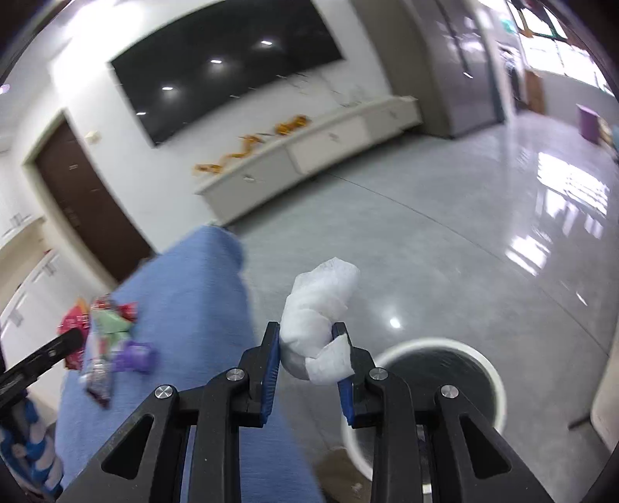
nearer item, the surface at x=117, y=392 vs the surface at x=137, y=181 ... the surface at x=117, y=392
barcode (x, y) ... barcode not visible
wadded white tissue pixel ... x=319, y=315
